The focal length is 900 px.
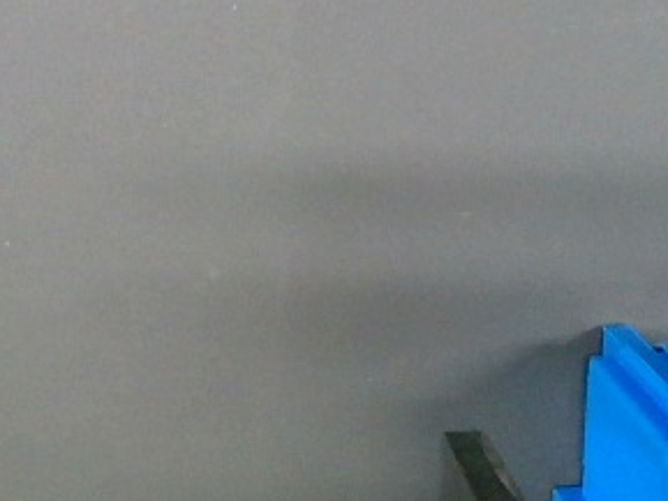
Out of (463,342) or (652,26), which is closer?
(652,26)

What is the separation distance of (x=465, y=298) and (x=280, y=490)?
0.577ft

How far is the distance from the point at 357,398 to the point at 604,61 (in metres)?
0.257

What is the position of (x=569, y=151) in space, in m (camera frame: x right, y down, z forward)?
(0.140, -0.061, 0.550)

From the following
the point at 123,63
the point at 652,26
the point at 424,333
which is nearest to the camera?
the point at 123,63

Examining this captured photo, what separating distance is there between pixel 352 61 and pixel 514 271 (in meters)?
0.168

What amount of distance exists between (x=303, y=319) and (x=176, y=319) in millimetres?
79

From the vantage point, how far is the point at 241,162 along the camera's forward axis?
0.527 meters

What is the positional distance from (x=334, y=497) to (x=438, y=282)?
0.534 feet

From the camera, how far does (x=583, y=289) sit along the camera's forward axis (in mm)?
583

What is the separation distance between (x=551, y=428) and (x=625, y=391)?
8.2 cm

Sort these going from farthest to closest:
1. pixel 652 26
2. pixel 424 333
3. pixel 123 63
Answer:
pixel 424 333, pixel 652 26, pixel 123 63

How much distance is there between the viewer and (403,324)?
576mm

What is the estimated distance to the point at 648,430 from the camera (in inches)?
19.93

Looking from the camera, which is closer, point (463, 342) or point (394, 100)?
point (394, 100)

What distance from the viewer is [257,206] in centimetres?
53.8

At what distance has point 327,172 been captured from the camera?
0.535 metres

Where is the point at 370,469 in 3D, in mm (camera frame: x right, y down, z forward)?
(22, 142, 609)

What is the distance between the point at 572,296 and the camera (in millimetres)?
583

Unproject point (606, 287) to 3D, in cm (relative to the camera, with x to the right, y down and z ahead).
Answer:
(16.8, 2.1, 58.4)

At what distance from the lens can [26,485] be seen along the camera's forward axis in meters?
0.584

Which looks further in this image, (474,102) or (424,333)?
(424,333)

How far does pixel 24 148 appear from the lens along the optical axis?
19.97 inches
